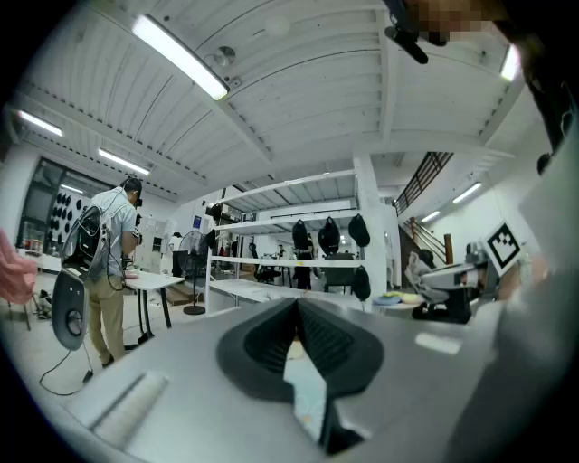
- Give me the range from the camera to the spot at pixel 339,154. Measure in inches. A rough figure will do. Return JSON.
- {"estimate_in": 77}
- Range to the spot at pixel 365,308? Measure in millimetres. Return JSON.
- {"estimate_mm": 938}
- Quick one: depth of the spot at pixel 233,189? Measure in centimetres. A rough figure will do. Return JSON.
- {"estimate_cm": 678}
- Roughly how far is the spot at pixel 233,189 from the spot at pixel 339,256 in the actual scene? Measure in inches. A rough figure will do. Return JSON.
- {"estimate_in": 270}
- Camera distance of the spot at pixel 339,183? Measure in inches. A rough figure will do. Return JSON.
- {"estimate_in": 57}
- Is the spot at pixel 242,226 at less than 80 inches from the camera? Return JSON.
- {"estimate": true}
